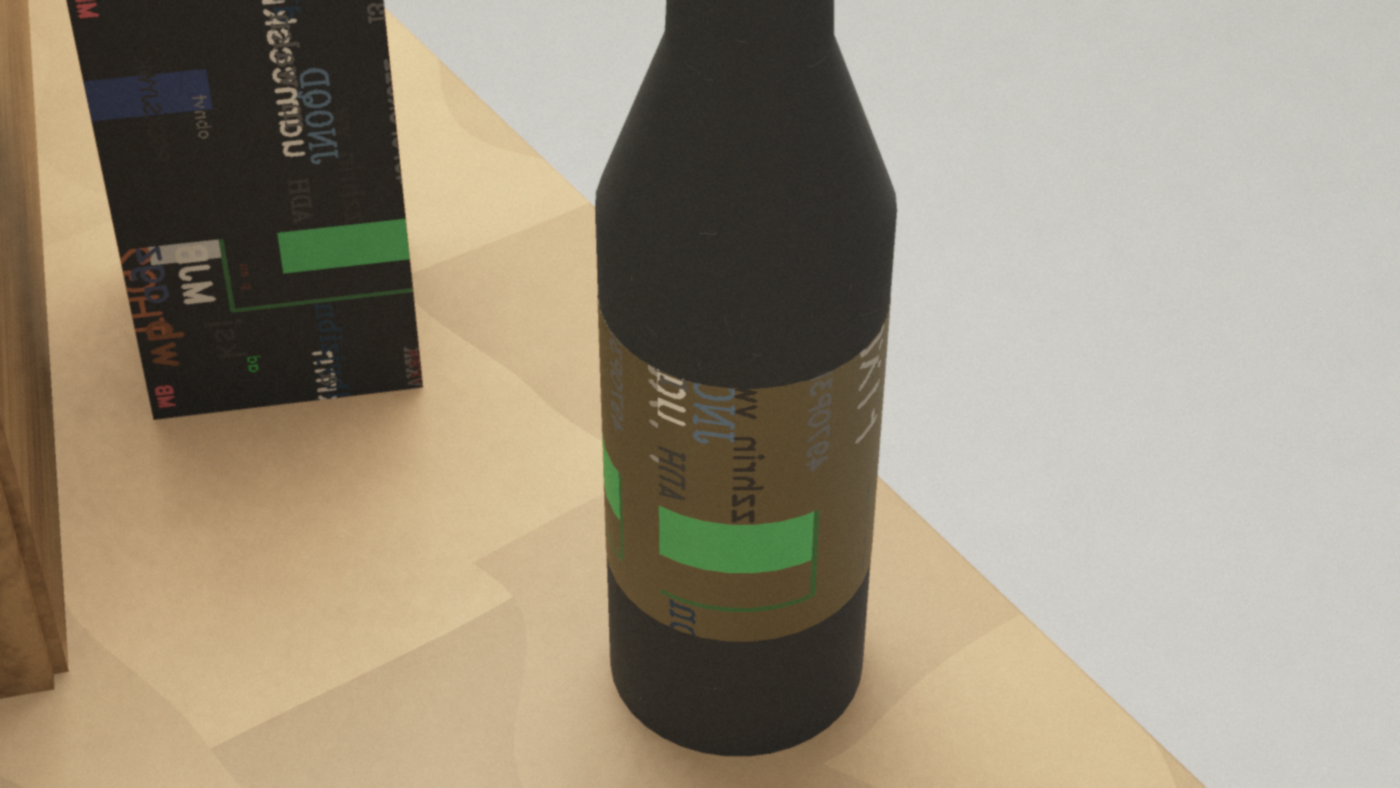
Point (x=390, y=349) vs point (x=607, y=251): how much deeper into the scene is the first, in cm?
15.7cm.
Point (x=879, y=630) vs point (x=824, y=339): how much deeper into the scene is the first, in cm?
11.0cm.
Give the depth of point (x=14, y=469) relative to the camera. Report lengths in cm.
52.8cm.
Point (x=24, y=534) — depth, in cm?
54.2cm.
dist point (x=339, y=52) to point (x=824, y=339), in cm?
15.9cm.
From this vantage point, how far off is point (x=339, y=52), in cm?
56.9cm.
